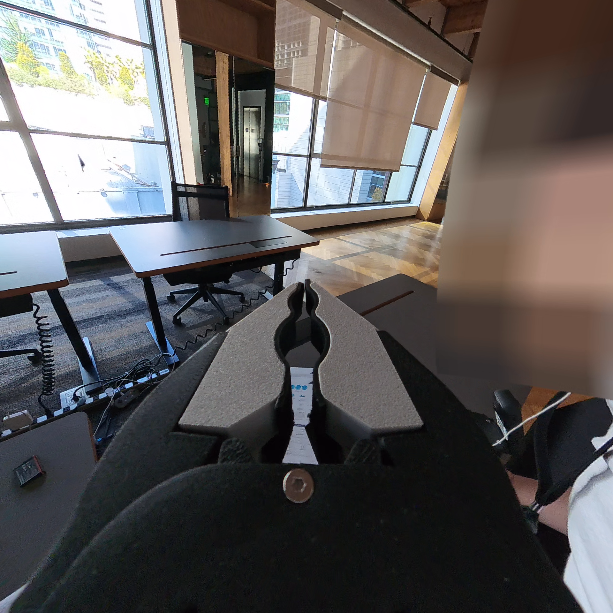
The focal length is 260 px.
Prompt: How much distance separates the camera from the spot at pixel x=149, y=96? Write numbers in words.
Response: Two hundred sixty-nine centimetres.

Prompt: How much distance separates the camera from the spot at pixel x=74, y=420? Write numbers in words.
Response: Sixty-six centimetres.

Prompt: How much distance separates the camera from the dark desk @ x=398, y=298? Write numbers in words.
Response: One hundred twenty-eight centimetres.

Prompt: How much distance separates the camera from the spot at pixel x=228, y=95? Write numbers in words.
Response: Two hundred fifty-five centimetres.

